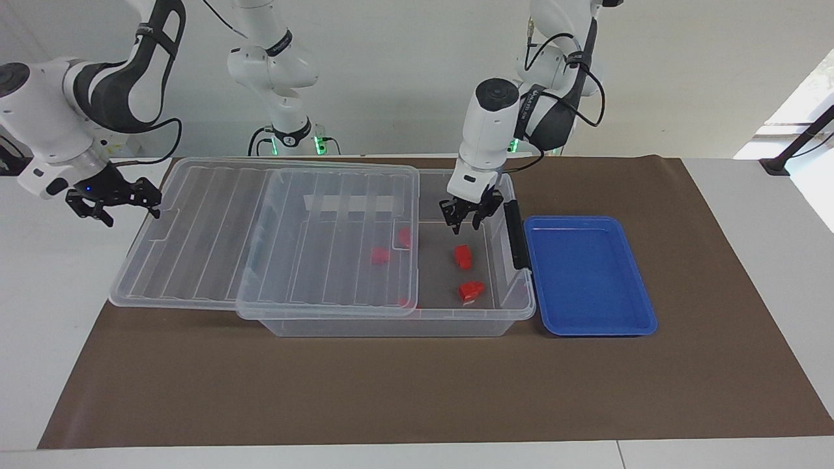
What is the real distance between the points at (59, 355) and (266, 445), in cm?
51.5
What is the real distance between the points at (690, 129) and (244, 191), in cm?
212.4
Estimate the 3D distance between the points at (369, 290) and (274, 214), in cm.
29.1
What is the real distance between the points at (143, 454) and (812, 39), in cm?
263.1
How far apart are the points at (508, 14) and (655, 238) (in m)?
0.990
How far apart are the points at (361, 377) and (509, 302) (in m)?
0.383
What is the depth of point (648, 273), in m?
1.019
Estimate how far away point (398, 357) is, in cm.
88.3
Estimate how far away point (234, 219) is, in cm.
87.0
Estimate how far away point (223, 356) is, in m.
0.878
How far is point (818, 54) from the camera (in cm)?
169.7
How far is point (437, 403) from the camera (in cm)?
83.1
